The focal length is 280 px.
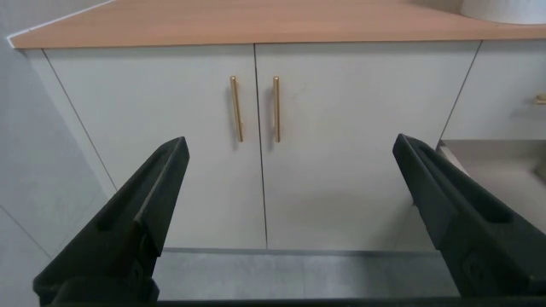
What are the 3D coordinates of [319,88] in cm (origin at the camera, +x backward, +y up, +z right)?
(-54.4, 13.7, 9.6)

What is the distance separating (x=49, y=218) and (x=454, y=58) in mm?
879

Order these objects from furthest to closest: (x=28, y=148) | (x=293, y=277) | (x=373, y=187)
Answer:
(x=293, y=277), (x=373, y=187), (x=28, y=148)

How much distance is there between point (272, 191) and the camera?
73.6cm

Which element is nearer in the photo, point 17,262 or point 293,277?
point 17,262

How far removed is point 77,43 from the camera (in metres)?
0.50

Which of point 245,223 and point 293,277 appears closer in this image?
point 245,223

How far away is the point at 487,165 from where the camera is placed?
71.2cm

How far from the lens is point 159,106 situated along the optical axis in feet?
1.92

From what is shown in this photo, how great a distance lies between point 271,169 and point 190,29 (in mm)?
352

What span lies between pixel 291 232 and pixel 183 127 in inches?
17.88

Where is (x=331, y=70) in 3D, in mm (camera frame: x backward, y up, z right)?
(-520, 165, 115)

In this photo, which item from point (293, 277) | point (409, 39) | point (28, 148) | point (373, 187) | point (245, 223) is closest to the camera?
point (409, 39)

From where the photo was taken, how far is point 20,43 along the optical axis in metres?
0.51

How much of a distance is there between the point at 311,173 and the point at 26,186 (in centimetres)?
60.5

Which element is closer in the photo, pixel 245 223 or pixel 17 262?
pixel 17 262

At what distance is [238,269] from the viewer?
0.98 meters

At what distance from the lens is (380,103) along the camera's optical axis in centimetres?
56.1

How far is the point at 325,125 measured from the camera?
0.60 metres

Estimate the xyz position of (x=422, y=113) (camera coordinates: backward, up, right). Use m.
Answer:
(-0.572, 0.092, 0.318)

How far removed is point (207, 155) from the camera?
664mm

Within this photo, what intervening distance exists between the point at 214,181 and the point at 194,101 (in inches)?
8.97

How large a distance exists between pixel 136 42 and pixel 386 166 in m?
0.60
